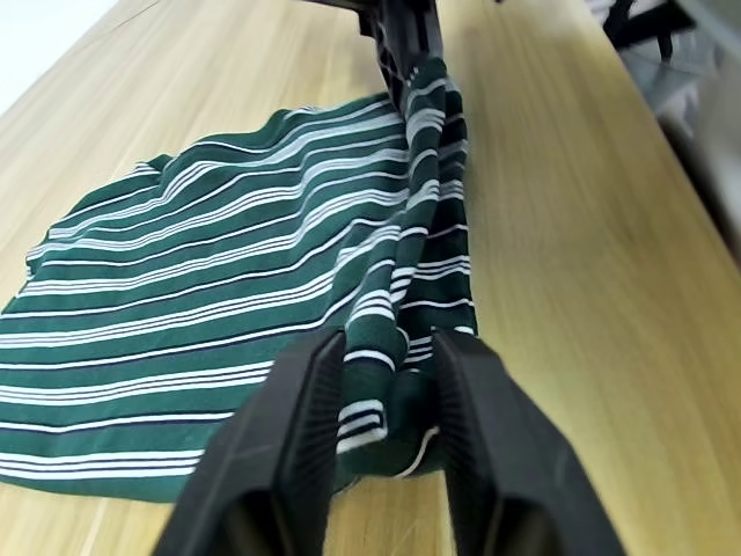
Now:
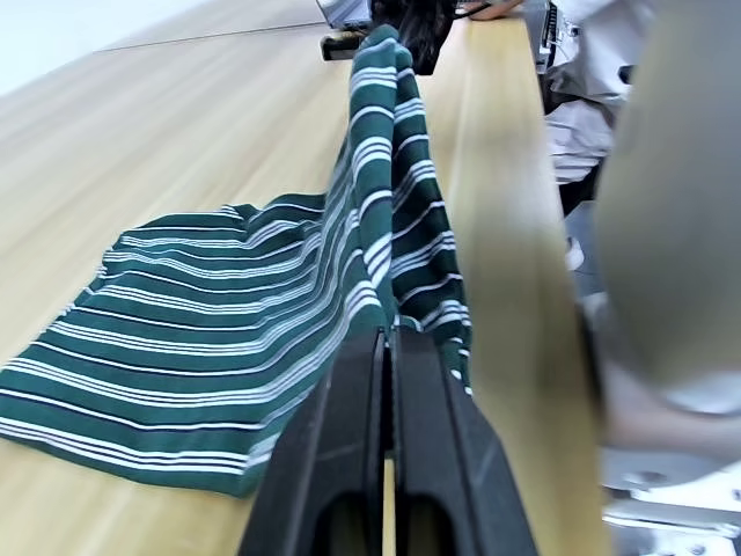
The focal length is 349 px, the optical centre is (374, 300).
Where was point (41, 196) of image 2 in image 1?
[9, 207]
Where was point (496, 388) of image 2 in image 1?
[559, 264]
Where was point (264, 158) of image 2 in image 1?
[217, 91]
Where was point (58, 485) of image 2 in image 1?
[42, 502]
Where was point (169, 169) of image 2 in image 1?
[122, 138]
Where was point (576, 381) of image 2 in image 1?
[682, 223]
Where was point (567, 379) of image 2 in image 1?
[668, 223]
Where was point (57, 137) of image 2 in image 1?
[19, 147]
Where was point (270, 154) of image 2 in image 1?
[222, 85]
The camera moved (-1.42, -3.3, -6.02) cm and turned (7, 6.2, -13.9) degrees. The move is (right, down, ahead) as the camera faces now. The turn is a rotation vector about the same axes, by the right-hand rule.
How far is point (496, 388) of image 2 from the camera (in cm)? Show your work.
Match in image 1: (559, 264)
Lens distortion: small
With the camera's turn undone = (559, 264) rotated by (-7, -6.2, 13.9) degrees = (512, 346)
Parallax in y = 346 − 388 = -42 px
Pixels from centre = 346 − 300 = 46 px
Depth = (focal length × move down − pixels from centre × move ahead) ÷ parallax = (349 × (-3.3) − 46 × (-6.02)) ÷ (-42) = (-1151.7 − (-276.92)) ÷ (-42) = -874.78 ÷ (-42) = 20.8 cm
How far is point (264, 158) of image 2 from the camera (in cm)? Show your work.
Match in image 1: (217, 91)
Lens distortion: small
With the camera's turn undone = (217, 91) rotated by (-7, -6.2, 13.9) degrees = (232, 103)
Parallax in y = 103 − 158 = -55 px
Pixels from centre = 103 − 300 = -197 px
Depth = (focal length × move down − pixels from centre × move ahead) ÷ parallax = (349 × (-3.3) − (-197) × (-6.02)) ÷ (-55) = (-1151.7 − 1185.94) ÷ (-55) = -2337.64 ÷ (-55) = 42.5 cm
